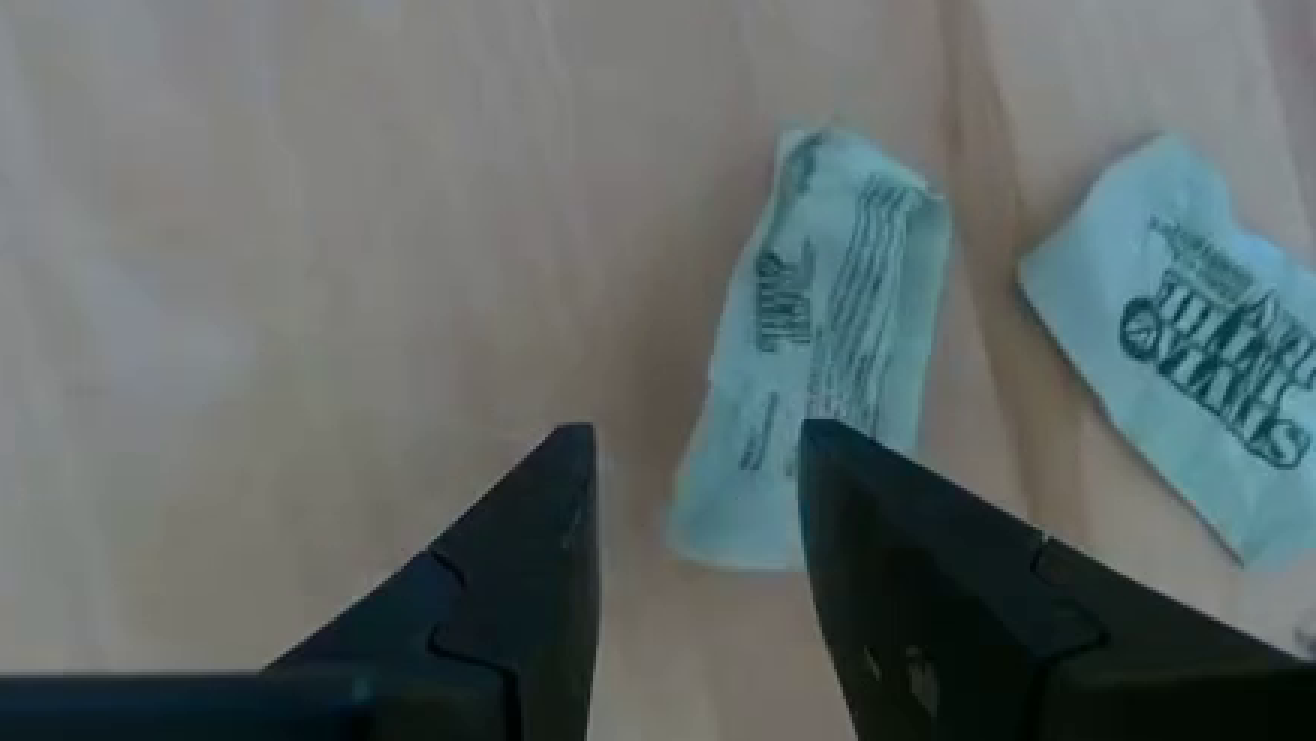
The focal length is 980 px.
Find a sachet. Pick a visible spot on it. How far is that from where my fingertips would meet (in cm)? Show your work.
Where the fingertips would meet: pixel (692, 452), depth ≈ 11.0 cm
Sachet: pixel (814, 332), depth ≈ 12.5 cm
Ahead = object depth − fingertip depth = 12.5 − 11.0 = 1.5 cm
Right of the fingertips ≈ 1.7 cm
Down from the fingertips ≈ -1.3 cm
Total distance = √(ahead² + right² + down²) = √(1.5² + 1.7² + (-1.3)²) = 2.6 cm
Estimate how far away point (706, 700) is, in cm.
12.9
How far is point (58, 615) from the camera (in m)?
0.127
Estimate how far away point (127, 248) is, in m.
0.128
